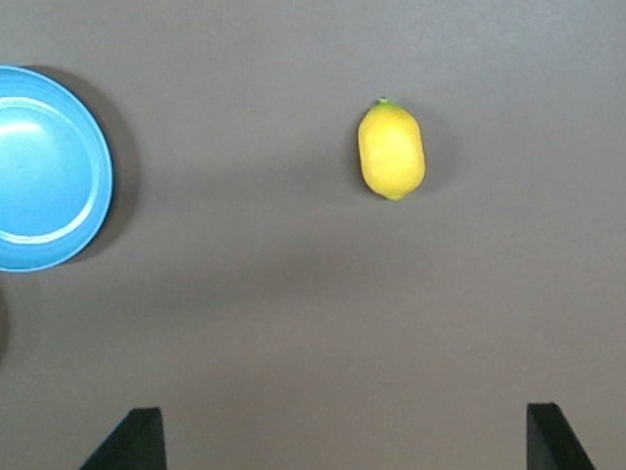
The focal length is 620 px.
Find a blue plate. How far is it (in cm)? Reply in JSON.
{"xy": [7, 158], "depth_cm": 59.3}
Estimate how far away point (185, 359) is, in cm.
63.9
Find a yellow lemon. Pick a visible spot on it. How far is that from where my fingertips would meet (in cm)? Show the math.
Where the fingertips would meet: at (346, 413), depth ≈ 16.4 cm
Yellow lemon: at (392, 161), depth ≈ 54.5 cm
Ahead = object depth - fingertip depth = 54.5 - 16.4 = 38.1 cm
Right of the fingertips ≈ 1.5 cm
Down from the fingertips ≈ -8.4 cm
Total distance = √(ahead² + right² + down²) = √(38.1² + 1.5² + (-8.4)²) = 39.0 cm
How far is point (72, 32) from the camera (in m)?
0.581
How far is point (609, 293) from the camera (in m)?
0.624
